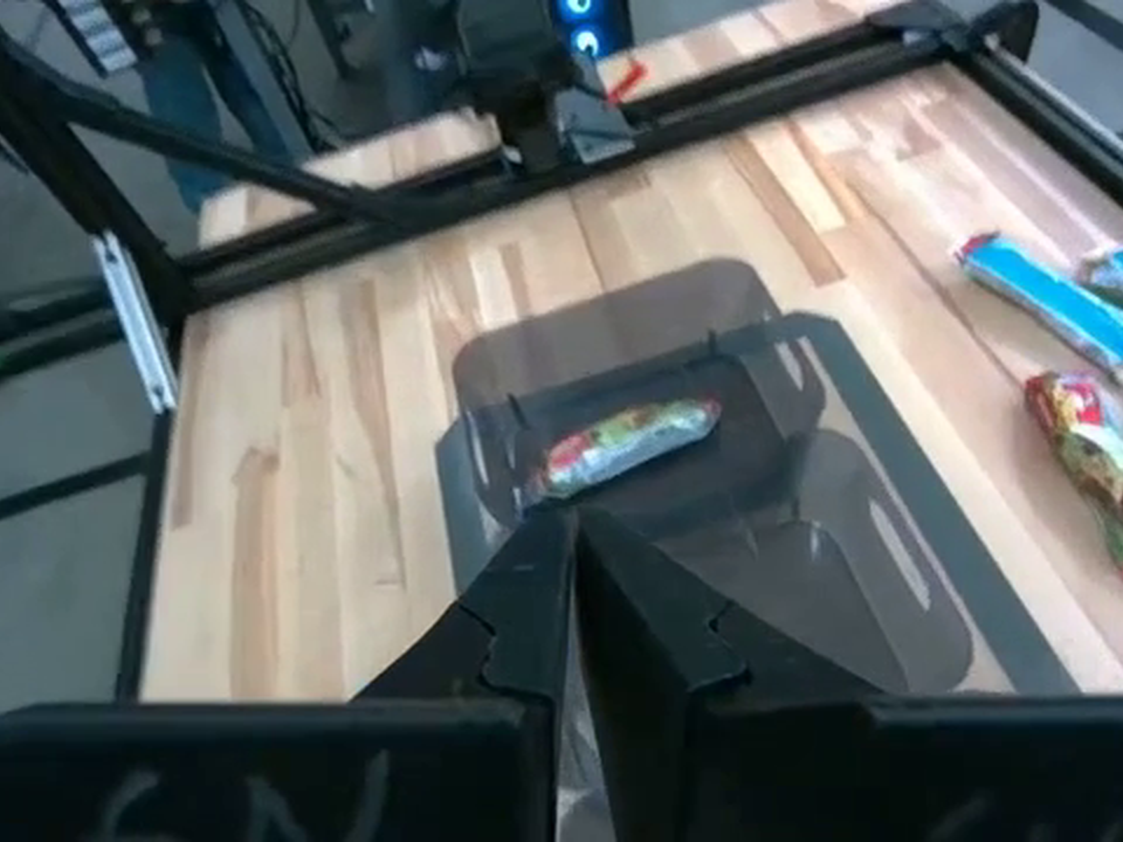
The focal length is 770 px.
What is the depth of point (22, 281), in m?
2.44
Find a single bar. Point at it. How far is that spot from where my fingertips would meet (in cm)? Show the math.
Where the fingertips would meet: pixel (583, 546), depth ≈ 10.9 cm
Single bar: pixel (621, 440), depth ≈ 47.7 cm
Forward = object depth − fingertip depth = 47.7 − 10.9 = 36.8 cm
Right of the fingertips ≈ 5.9 cm
Down from the fingertips ≈ -0.3 cm
Total distance = √(forward² + right² + down²) = √(36.8² + 5.9² + (-0.3)²) = 37.3 cm
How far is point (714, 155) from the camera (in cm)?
66.3
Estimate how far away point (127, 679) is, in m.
0.50
